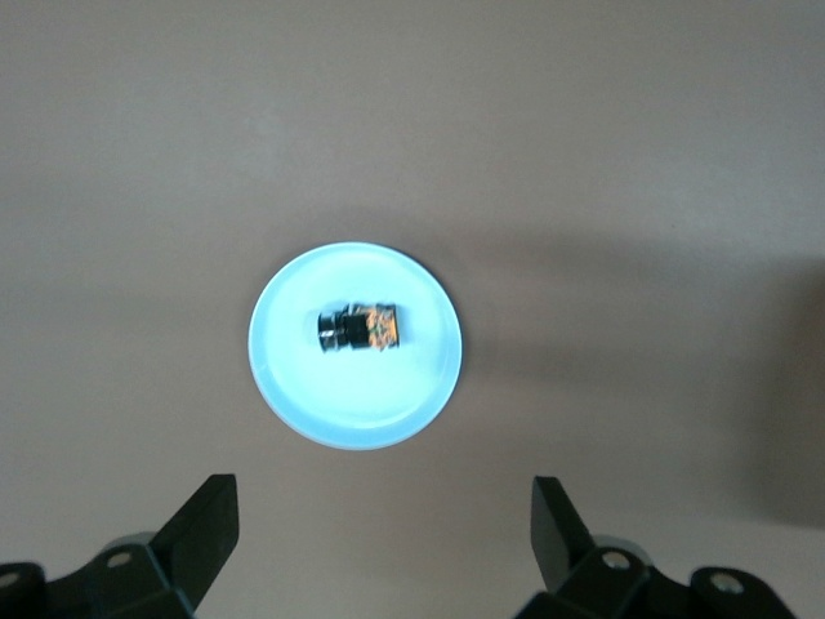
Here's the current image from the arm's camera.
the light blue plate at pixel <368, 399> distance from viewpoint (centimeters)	46.1
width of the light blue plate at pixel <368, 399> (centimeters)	18.6
